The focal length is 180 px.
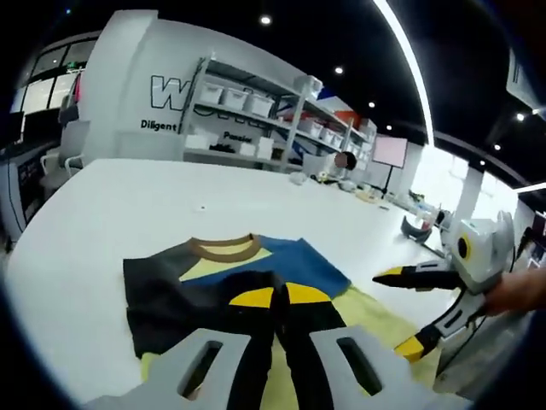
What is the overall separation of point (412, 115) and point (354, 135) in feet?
6.668

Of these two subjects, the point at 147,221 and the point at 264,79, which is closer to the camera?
the point at 147,221

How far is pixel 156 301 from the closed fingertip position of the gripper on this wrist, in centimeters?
13.6

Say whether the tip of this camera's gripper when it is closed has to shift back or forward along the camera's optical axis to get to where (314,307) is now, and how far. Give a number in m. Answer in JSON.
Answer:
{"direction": "back", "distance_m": 0.049}

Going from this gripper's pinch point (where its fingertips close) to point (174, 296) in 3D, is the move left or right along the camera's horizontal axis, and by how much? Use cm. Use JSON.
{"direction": "left", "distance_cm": 10.6}

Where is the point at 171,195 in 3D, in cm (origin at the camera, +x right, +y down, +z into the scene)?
(-29.8, -2.6, 44.8)

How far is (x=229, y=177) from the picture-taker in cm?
81.2

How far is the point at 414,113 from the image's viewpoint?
3.321 meters

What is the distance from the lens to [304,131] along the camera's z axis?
304.0 centimetres

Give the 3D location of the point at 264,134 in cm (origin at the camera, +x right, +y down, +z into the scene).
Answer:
(-23.0, -123.9, 305.0)

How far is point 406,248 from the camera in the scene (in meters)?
0.541

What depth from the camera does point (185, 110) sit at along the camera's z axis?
2.043 meters

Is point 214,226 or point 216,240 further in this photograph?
point 214,226

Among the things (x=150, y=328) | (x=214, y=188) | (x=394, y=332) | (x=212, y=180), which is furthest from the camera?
(x=212, y=180)

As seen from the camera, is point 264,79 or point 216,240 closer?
point 216,240

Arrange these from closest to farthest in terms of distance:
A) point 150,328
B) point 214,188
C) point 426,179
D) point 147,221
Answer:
1. point 150,328
2. point 147,221
3. point 214,188
4. point 426,179

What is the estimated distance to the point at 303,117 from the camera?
11.135ft

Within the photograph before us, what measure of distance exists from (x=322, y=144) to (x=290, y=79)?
1482 millimetres

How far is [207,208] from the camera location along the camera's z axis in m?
0.437

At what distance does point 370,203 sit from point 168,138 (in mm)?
1426

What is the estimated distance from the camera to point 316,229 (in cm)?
50.8

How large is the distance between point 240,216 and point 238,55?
9.668 ft

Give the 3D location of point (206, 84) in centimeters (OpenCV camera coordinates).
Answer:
(-80.6, -137.2, 163.9)

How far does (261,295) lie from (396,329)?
264 mm

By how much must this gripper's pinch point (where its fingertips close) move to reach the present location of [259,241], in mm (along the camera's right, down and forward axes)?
(-32, 23, 230)

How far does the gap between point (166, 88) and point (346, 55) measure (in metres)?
3.119

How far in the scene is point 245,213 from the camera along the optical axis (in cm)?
48.0
